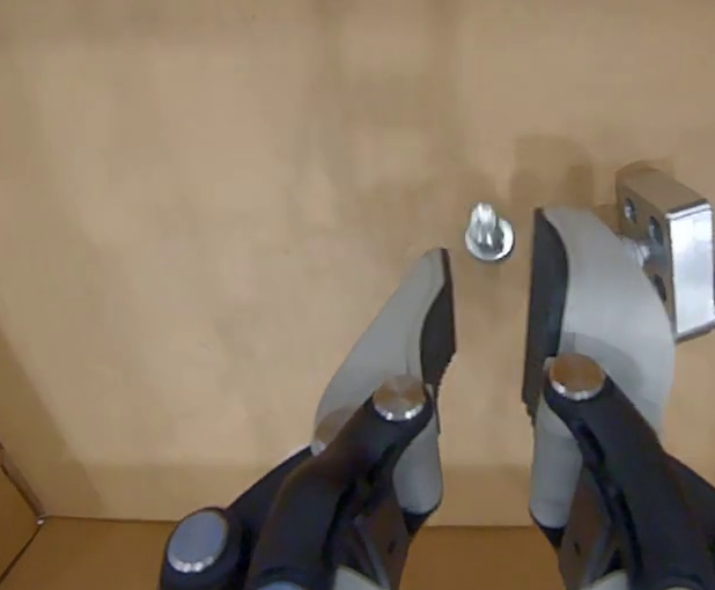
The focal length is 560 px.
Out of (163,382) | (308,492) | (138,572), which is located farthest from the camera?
(138,572)

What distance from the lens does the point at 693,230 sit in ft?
0.330

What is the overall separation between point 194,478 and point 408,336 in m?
0.140

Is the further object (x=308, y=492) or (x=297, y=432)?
(x=297, y=432)

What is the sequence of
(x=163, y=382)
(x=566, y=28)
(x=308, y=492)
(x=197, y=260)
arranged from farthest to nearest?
(x=163, y=382) → (x=197, y=260) → (x=566, y=28) → (x=308, y=492)

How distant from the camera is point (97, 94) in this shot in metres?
0.141

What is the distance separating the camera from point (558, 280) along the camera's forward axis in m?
0.101

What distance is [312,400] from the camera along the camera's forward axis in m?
0.181

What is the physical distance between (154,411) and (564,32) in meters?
0.169

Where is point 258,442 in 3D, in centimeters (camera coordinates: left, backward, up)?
(3.1, -19.7, -4.8)

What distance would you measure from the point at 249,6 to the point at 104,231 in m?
0.076

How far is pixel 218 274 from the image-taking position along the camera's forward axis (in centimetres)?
16.2

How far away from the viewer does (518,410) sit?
0.166 metres

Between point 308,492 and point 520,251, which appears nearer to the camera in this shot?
point 308,492

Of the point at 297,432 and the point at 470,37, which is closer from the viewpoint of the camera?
the point at 470,37

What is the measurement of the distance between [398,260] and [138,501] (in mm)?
149

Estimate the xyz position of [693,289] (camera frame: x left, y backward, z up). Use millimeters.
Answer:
(-72, -107, 1)

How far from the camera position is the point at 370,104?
0.416 ft

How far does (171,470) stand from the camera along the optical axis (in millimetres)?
214

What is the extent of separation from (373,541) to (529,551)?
131 mm

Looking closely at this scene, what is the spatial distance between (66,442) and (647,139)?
213 millimetres

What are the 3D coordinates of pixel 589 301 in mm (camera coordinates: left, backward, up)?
(-43, -96, -1)

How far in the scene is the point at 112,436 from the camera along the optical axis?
0.210 metres
